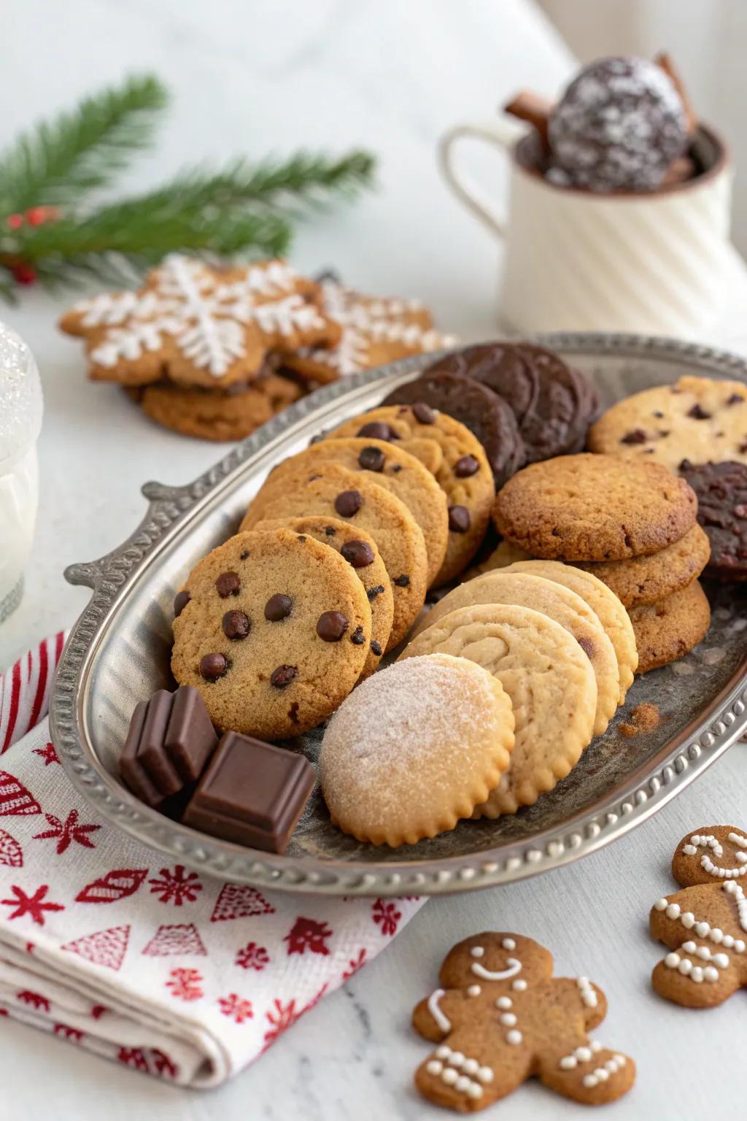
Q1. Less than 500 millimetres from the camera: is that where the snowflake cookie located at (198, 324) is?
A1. no

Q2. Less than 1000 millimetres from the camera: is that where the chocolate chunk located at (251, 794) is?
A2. yes

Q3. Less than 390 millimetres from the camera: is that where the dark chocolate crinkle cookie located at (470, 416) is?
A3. no

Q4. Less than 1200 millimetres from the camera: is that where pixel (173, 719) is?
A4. yes

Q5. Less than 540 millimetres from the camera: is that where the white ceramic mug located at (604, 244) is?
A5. no

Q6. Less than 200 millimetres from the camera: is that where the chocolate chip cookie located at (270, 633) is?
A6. no

